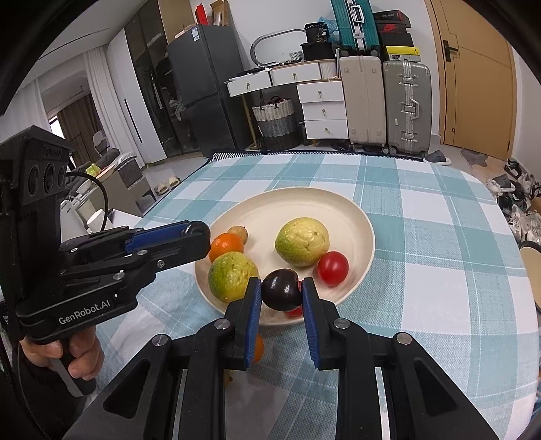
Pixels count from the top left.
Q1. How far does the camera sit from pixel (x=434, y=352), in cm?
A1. 11.6 cm

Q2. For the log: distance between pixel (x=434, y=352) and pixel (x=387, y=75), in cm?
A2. 154.4 cm

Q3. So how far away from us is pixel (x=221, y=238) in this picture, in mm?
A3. 214 mm

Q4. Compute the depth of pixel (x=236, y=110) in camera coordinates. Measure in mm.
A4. 1687 mm

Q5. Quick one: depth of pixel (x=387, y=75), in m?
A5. 0.942 m

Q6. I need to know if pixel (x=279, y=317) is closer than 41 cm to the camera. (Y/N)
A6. Y

